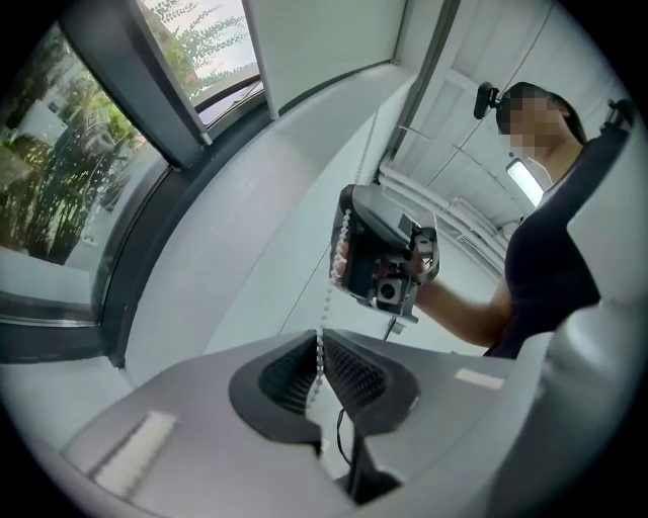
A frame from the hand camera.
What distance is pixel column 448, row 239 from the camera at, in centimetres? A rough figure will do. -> 195cm
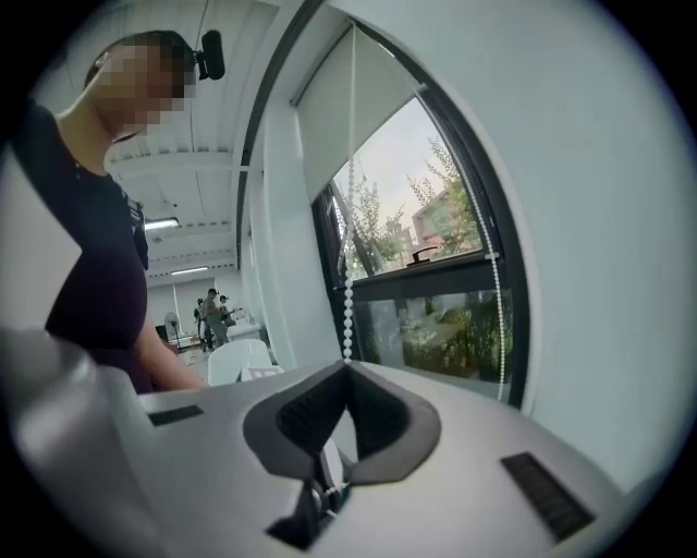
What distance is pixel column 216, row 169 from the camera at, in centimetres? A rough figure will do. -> 136cm
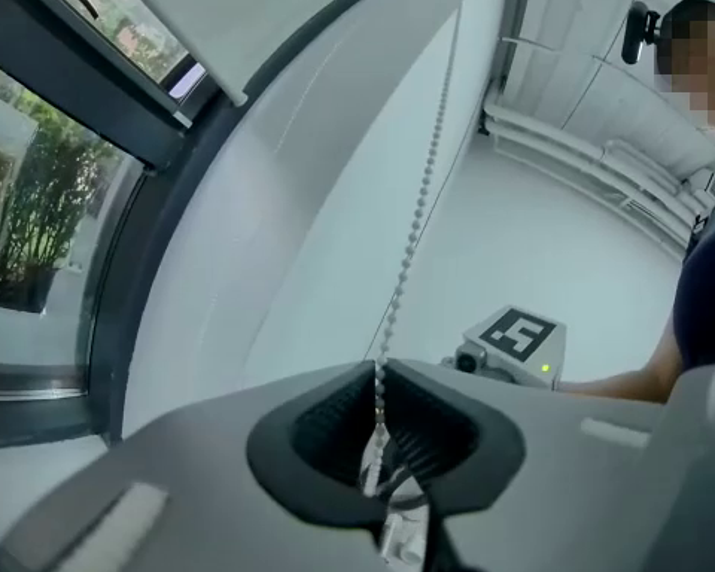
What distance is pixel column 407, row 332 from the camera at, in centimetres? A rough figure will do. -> 171cm
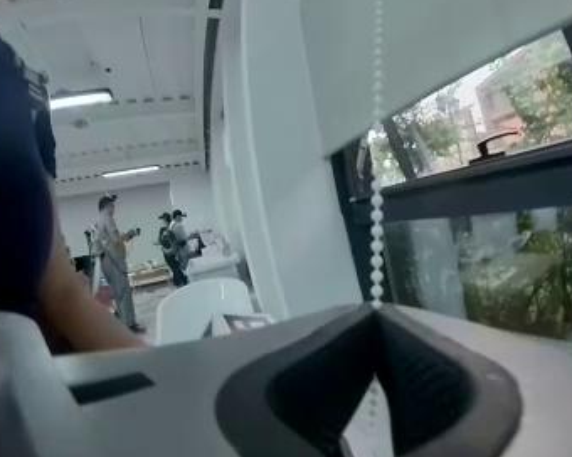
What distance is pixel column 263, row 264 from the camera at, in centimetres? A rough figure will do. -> 161cm
